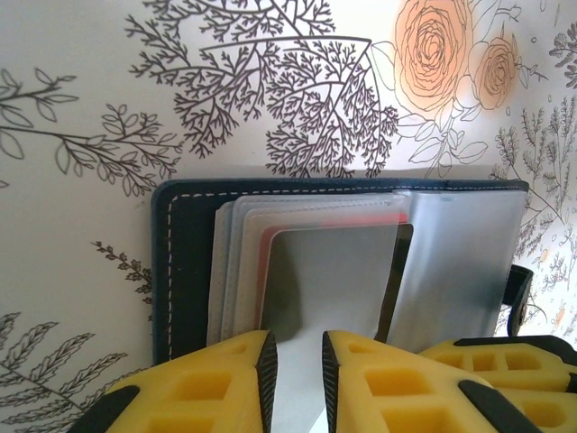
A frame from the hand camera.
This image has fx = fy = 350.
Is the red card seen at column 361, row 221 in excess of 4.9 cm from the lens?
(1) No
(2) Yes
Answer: (2) Yes
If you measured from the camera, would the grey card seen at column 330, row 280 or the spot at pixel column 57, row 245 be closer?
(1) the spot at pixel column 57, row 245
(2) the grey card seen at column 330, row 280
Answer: (1) the spot at pixel column 57, row 245
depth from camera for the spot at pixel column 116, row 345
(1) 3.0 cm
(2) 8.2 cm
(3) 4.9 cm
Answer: (2) 8.2 cm
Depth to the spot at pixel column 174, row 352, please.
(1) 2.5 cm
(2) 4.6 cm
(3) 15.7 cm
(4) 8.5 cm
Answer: (4) 8.5 cm
